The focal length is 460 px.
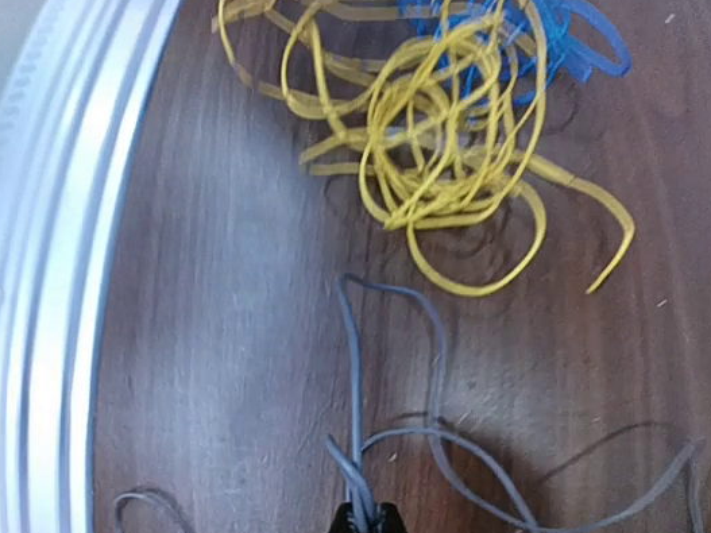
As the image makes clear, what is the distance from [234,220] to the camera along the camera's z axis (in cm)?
19.0

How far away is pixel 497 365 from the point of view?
0.166 meters

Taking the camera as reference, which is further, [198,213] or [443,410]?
[198,213]

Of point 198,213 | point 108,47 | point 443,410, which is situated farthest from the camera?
point 108,47

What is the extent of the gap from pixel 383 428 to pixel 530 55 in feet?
0.531

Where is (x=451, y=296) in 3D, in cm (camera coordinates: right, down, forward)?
(3.7, 1.1, 17.4)

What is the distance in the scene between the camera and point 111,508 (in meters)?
0.165

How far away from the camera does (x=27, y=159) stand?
0.211m

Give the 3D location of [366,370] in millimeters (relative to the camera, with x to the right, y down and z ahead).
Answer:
(4, 39, 170)

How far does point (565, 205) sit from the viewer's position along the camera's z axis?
177 mm

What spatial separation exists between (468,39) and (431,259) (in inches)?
3.40

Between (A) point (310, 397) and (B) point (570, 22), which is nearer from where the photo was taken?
(A) point (310, 397)

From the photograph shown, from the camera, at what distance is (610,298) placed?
16.7cm

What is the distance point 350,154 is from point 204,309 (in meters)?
0.089

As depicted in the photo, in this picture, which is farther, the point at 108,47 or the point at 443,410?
the point at 108,47

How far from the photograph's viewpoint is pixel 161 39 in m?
0.220

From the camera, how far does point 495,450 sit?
0.520ft

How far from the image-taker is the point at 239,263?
0.185m

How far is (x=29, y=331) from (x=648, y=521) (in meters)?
0.298

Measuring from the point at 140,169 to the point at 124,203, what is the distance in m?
0.018

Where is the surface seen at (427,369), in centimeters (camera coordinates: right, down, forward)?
(2.7, 3.8, 16.8)

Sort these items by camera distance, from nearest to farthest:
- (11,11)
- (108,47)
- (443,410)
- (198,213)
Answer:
(443,410), (198,213), (108,47), (11,11)

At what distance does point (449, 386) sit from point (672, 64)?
0.207 metres
